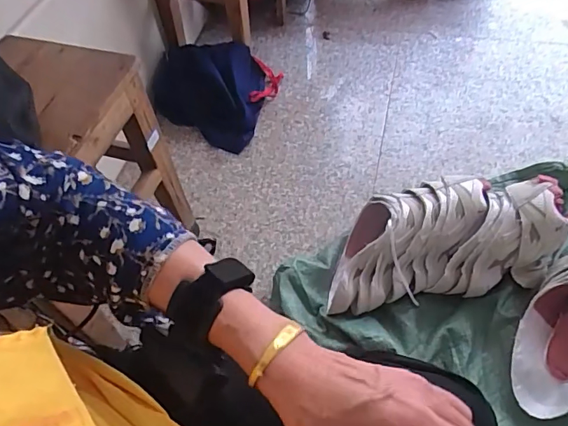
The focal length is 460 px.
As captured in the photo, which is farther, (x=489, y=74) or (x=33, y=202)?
(x=489, y=74)

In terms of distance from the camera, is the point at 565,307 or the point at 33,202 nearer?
the point at 33,202

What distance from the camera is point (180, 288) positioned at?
308 mm

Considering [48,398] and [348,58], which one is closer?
[48,398]

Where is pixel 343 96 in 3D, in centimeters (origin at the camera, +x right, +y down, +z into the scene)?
(17.3, -33.8, 136.6)

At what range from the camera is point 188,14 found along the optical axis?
1449 mm

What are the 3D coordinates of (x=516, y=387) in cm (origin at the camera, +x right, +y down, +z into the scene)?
(37.8, 28.4, 73.3)

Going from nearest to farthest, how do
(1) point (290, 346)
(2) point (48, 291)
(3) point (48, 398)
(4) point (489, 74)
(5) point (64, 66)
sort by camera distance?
(3) point (48, 398)
(1) point (290, 346)
(2) point (48, 291)
(5) point (64, 66)
(4) point (489, 74)

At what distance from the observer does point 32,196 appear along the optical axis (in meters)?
0.31

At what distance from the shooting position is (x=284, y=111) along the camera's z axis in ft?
4.31

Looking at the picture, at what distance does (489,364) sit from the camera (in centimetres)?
78.1

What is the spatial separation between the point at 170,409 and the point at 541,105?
1.27m

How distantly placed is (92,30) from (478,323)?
156.9 cm

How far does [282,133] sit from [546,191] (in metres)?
0.66

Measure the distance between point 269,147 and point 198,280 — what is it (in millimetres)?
926

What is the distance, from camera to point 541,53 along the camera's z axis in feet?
4.76

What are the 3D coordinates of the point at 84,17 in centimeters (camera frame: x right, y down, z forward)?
(-71.3, -69.4, 168.2)

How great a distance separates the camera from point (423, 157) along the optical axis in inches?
45.27

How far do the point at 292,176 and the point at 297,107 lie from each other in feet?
0.93

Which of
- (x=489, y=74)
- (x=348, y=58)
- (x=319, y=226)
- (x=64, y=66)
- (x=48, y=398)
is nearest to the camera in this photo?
(x=48, y=398)

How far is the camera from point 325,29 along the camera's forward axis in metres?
1.71

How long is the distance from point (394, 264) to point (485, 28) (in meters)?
1.17

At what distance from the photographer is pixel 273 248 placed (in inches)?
38.26
